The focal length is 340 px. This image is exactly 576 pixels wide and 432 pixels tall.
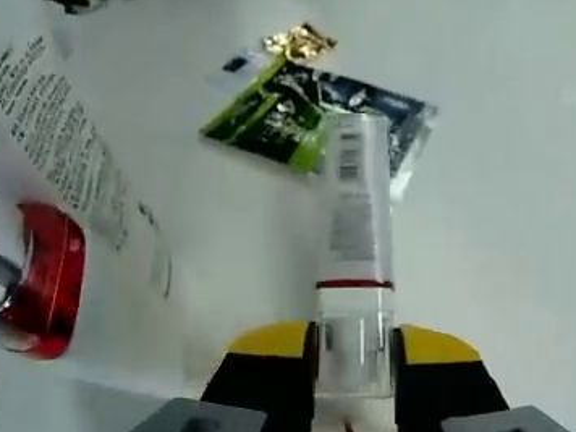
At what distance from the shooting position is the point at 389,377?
0.326ft

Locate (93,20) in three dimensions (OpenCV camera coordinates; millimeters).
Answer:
(-360, -309, 451)

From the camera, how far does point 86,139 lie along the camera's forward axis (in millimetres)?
103

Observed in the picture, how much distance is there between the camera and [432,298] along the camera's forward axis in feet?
0.58

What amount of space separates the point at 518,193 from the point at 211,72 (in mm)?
295

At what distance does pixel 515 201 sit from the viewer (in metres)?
0.20

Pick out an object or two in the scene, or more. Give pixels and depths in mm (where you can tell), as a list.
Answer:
- red band [55,282]
- slim white tube [353,233]: 119 mm

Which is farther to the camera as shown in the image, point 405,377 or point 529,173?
point 529,173

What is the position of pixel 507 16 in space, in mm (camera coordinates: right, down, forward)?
(313, -289, 361)

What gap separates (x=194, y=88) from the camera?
299mm

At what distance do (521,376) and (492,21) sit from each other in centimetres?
44.0

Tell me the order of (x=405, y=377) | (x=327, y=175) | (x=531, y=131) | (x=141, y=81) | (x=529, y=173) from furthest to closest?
(x=141, y=81) → (x=531, y=131) → (x=529, y=173) → (x=327, y=175) → (x=405, y=377)

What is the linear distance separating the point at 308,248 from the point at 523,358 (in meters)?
0.14

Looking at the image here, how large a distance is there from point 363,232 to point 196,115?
8.24 inches

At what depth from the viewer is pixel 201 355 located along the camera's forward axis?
0.572 feet

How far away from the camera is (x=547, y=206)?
0.646ft

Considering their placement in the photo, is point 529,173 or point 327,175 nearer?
point 327,175

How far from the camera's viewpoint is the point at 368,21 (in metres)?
0.35
